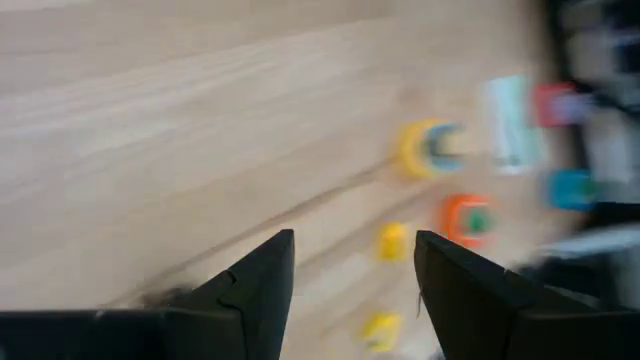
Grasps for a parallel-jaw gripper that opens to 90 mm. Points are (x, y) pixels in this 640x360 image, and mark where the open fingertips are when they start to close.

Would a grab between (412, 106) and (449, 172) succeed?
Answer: Yes

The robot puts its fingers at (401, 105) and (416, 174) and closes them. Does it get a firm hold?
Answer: No

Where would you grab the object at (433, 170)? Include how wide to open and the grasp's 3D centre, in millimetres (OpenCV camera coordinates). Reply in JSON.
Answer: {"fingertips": [[421, 106], [433, 192]], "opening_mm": 89, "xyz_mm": [109, -35, 335]}

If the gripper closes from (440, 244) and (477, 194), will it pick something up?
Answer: Yes

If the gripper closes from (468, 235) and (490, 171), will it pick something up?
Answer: No

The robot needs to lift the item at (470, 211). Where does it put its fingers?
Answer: [[457, 253], [462, 185]]

